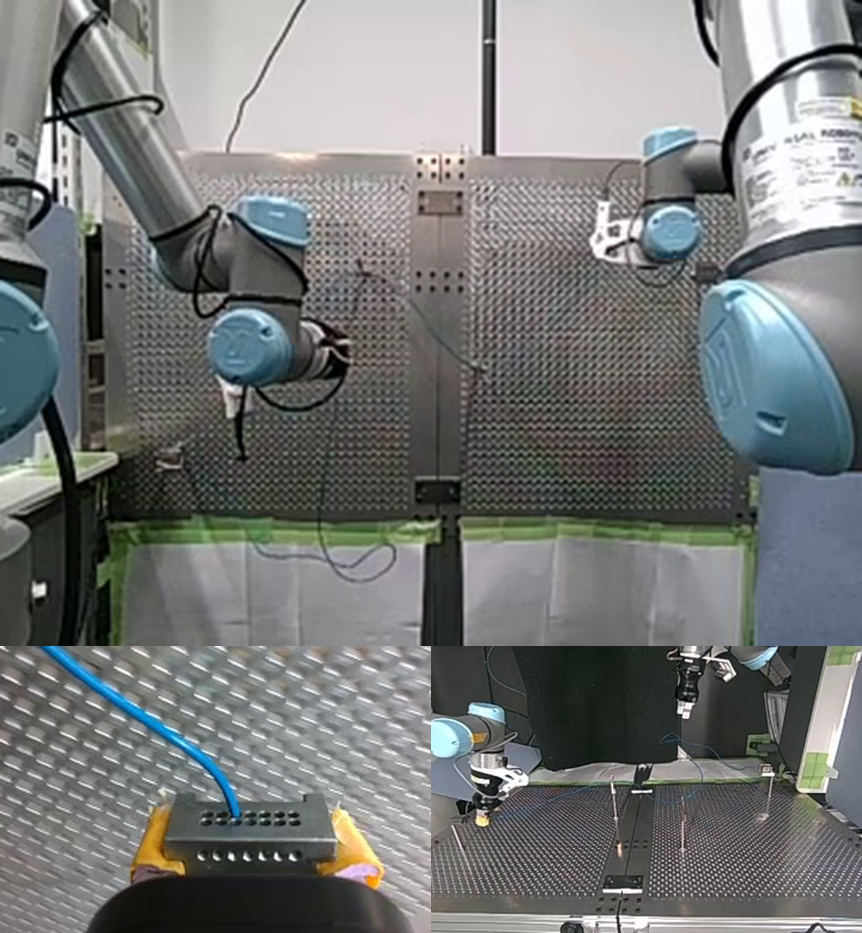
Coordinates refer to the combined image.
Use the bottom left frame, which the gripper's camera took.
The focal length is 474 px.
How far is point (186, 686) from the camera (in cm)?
26.1
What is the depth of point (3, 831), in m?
0.332
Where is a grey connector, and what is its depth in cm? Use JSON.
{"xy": [250, 831], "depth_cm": 11.3}
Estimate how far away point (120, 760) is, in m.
0.295
